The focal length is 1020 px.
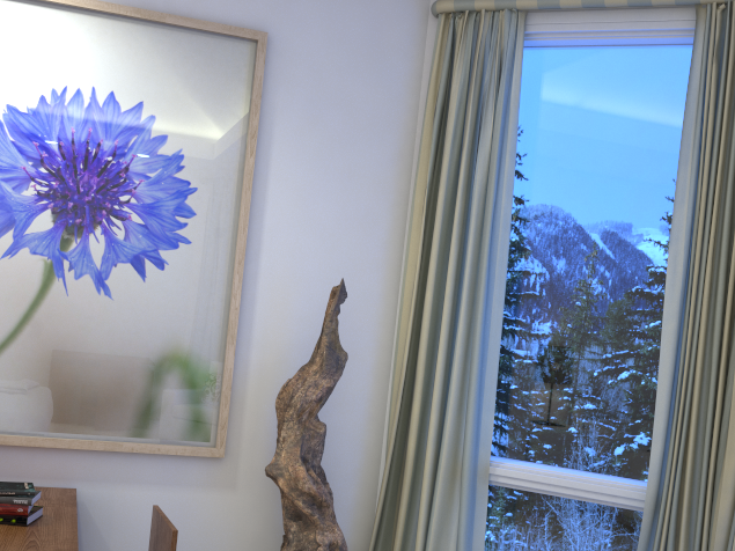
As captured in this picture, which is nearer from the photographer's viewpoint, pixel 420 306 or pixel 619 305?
pixel 619 305

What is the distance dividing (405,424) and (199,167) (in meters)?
1.15

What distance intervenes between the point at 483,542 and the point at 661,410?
778 millimetres

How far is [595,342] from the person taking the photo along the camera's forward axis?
11.3 feet

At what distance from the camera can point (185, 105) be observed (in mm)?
3503

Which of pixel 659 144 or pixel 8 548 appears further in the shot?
pixel 659 144

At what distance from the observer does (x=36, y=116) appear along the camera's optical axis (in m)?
3.37

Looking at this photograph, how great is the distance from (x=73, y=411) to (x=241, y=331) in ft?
2.02

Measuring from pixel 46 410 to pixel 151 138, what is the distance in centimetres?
96

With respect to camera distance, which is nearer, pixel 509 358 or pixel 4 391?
pixel 4 391

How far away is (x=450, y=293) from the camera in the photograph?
11.6ft

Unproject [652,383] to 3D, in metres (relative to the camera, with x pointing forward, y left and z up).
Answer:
(3.35, -0.94, -0.36)

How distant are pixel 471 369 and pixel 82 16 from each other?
5.66ft

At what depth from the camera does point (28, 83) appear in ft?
11.0

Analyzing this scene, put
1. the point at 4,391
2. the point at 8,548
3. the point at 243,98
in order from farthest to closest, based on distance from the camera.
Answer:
the point at 243,98
the point at 4,391
the point at 8,548

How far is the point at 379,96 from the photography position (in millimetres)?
3700

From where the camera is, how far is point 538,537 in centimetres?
342

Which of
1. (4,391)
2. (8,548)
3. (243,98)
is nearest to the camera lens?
(8,548)

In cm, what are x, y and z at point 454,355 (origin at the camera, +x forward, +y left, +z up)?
(351, -30, -28)

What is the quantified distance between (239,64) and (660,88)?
142 cm

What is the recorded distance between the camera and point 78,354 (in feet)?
11.2

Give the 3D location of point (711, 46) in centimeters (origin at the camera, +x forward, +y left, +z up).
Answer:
(323, -108, 71)

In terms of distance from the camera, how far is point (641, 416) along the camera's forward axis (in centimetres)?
336
